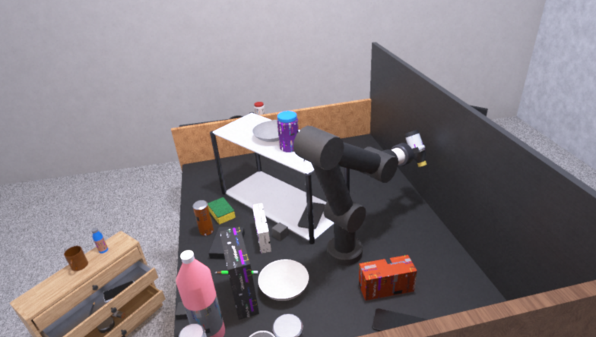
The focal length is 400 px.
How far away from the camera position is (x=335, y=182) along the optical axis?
1.133m

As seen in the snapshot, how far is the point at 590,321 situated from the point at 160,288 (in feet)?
7.869

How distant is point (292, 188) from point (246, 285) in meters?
0.657

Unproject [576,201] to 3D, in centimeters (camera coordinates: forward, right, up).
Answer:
(87.6, 60.6, -7.2)

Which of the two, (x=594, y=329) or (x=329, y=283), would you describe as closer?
(x=594, y=329)

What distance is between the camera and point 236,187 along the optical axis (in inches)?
68.99

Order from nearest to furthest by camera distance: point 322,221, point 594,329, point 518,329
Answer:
point 518,329, point 594,329, point 322,221

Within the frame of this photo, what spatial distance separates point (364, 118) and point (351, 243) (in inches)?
35.36

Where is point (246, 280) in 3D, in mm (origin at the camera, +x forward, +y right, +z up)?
(1111, -142, -311)

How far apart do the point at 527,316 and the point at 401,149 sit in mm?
936

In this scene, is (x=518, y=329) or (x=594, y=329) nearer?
(x=518, y=329)

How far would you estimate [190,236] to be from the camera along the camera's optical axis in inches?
59.49

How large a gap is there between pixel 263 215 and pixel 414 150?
57.9cm

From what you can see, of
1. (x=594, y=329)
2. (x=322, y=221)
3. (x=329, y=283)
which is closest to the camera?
(x=594, y=329)

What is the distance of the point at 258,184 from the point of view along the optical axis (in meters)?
1.761

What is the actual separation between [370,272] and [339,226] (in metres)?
0.177

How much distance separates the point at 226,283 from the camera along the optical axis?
130.6 centimetres

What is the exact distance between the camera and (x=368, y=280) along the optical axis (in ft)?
3.829

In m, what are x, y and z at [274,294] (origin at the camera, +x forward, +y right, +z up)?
(1.251, -0.075, -0.393)

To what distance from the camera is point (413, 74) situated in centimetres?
151.9

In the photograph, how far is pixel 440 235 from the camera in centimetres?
143.0

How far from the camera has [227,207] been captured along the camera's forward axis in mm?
1584
